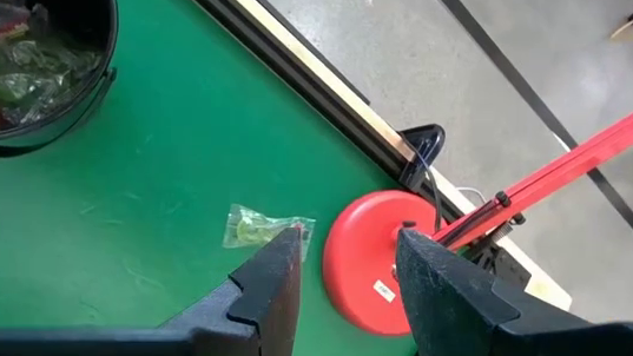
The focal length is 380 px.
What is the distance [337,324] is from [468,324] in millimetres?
340

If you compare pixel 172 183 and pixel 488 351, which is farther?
pixel 172 183

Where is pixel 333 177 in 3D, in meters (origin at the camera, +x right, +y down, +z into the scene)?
(0.017, -0.001, 0.390)

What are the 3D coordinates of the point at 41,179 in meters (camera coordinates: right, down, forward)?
(-0.215, 0.001, 0.302)

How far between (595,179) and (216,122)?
2078 mm

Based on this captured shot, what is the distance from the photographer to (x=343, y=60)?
4.337 feet

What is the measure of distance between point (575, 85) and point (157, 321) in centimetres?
207.7

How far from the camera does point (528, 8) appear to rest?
1.704 m

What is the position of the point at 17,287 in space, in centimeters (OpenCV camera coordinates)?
(-22.8, 8.3, 29.1)

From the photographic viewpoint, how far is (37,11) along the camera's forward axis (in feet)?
0.977

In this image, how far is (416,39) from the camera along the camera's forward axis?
4.757 ft

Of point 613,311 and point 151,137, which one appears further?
point 613,311

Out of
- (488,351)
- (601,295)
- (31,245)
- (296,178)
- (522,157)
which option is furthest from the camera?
(601,295)

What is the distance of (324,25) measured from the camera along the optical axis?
4.288ft

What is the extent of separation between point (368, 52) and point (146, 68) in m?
1.134

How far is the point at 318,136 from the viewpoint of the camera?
388 mm

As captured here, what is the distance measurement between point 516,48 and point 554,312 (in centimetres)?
189.3

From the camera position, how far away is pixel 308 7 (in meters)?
1.290

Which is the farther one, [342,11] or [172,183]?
[342,11]

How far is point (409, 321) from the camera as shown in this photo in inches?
3.73

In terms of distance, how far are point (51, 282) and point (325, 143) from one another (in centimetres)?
26.2

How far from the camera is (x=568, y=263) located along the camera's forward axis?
1727 mm

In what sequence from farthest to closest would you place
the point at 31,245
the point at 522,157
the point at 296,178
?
the point at 522,157, the point at 296,178, the point at 31,245
